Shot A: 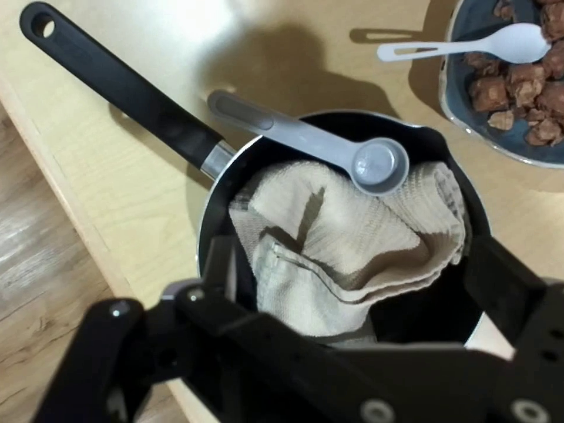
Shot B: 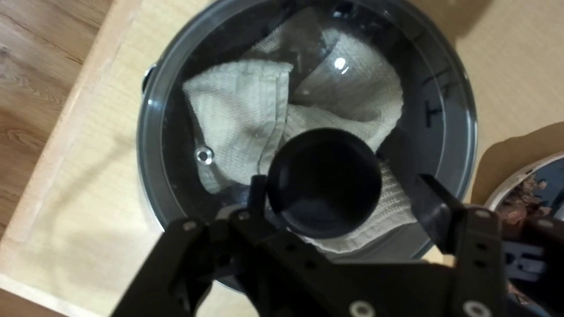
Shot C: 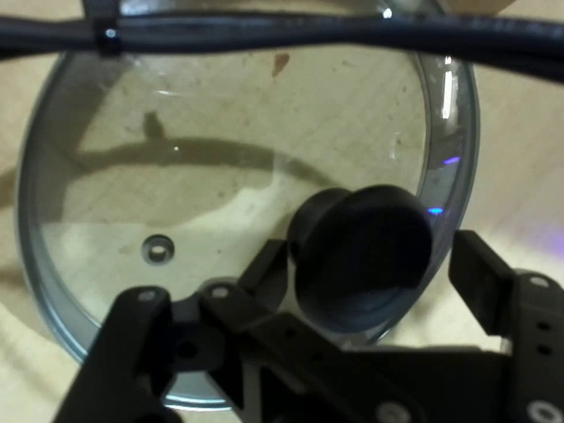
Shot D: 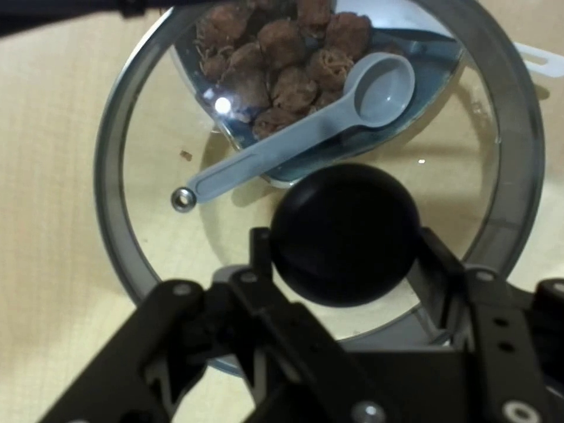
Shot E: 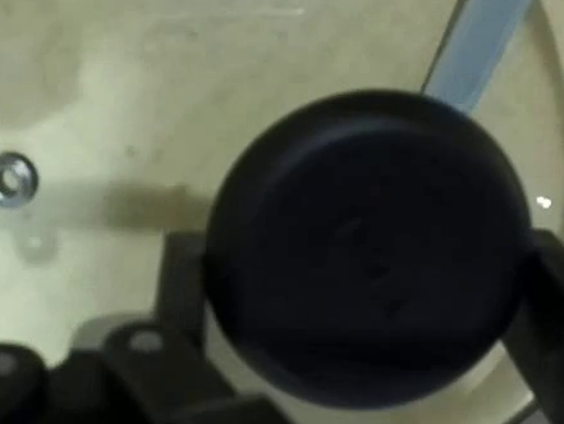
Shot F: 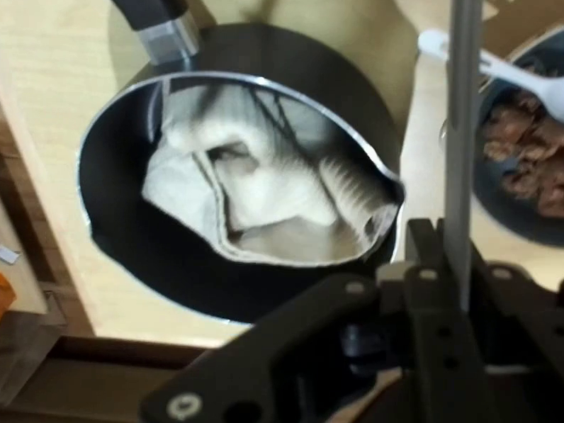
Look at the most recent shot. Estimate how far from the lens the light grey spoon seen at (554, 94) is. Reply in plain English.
Along the camera's viewing axis, the light grey spoon seen at (554, 94) is 30.2 cm out.
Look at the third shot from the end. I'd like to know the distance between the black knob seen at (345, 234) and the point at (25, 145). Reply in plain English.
The straight-line distance between the black knob seen at (345, 234) and the point at (25, 145) is 23.1 cm.
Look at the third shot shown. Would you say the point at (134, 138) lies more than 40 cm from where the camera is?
No
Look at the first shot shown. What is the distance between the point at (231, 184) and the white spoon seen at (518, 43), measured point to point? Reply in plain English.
The segment joining the point at (231, 184) and the white spoon seen at (518, 43) has a length of 25.5 cm.
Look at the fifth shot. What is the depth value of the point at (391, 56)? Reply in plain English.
The point at (391, 56) has a depth from the camera of 27.3 cm.
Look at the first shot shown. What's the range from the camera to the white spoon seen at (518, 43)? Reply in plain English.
Seen from the camera, the white spoon seen at (518, 43) lies at a depth of 34.9 cm.
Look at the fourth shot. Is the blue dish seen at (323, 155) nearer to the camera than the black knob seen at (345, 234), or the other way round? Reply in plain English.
In the depth comparison of the black knob seen at (345, 234) and the blue dish seen at (323, 155), the closer one is the black knob.
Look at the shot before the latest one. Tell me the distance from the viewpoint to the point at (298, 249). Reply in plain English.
The point at (298, 249) is at a depth of 14.7 cm.
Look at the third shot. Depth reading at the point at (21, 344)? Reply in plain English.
Looking through the camera, the point at (21, 344) is about 18.6 cm away.
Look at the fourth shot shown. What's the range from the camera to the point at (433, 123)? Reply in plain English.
Along the camera's viewing axis, the point at (433, 123) is 32.0 cm out.
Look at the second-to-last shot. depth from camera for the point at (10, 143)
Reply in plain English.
Measured from the camera, the point at (10, 143) is 23.4 cm away.
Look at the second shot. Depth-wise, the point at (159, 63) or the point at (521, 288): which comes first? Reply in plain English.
Of the point at (159, 63) and the point at (521, 288), the one in front from the camera's view is the point at (521, 288).
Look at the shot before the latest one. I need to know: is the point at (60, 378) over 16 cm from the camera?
No
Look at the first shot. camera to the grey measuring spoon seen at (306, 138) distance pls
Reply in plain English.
From the lens, the grey measuring spoon seen at (306, 138) is about 29.0 cm away.
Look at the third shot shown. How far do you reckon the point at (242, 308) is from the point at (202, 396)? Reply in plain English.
A straight line from the point at (242, 308) to the point at (202, 396) would be 13.3 cm long.
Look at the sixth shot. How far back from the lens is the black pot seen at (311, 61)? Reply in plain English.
From where the picture was taken, the black pot seen at (311, 61) is about 30.7 cm away.
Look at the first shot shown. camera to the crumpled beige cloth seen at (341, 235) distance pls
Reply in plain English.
The distance between the lens and the crumpled beige cloth seen at (341, 235) is 31.5 cm.
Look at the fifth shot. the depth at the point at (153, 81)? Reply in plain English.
The range from the camera to the point at (153, 81) is 24.6 cm.
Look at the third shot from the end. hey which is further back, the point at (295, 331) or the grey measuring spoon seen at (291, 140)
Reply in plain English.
Comparing the grey measuring spoon seen at (291, 140) and the point at (295, 331), the more distant object is the grey measuring spoon seen at (291, 140).
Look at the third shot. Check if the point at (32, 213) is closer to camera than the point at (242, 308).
No
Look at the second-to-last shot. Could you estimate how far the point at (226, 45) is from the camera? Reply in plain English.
The distance between the lens and the point at (226, 45) is 25.1 cm.
